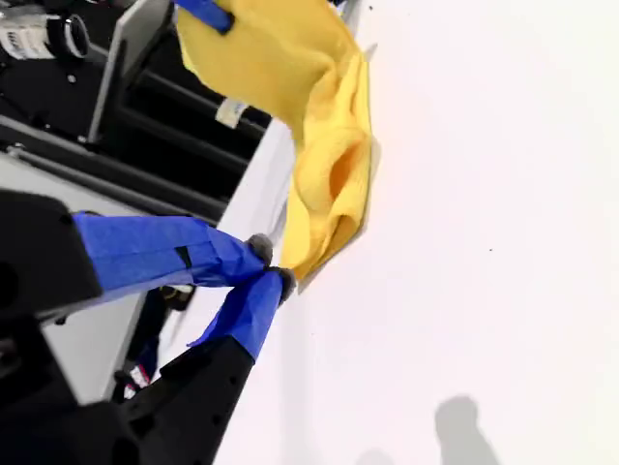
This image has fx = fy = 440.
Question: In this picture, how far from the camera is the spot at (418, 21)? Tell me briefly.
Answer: About 0.312 m.

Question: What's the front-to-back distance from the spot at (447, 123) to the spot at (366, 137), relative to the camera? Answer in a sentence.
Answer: The spot at (366, 137) is farther by 0.077 m.

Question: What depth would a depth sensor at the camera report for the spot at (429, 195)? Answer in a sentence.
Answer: It's roughly 0.217 m from the lens.

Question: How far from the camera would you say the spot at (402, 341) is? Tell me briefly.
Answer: 0.194 m from the camera.

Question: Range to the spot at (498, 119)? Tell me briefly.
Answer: 0.191 m or so.

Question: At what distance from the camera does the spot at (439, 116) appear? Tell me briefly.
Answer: Somewhere near 0.237 m.

